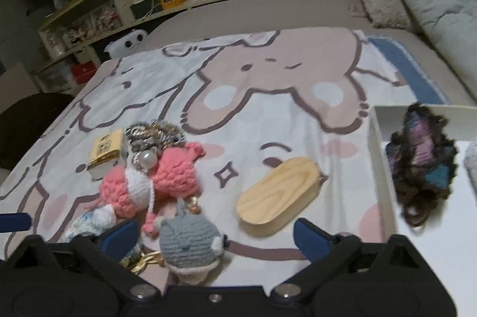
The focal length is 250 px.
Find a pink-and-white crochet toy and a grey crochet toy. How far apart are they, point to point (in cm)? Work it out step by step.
Pink-and-white crochet toy: at (126, 189), depth: about 22.3 cm
Grey crochet toy: at (191, 242), depth: about 17.5 cm
Offset across the image: about 7.5 cm
Depth offset = 22.3 - 17.5 = 4.8 cm
Straight-line distance = sqrt(offset across the image^2 + depth offset^2) = sqrt(7.5^2 + 4.8^2) = 8.9 cm
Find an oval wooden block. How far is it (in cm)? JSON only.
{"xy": [264, 208], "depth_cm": 21.0}
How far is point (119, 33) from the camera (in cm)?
114.2
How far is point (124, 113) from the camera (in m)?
0.431
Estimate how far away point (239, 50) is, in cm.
48.9
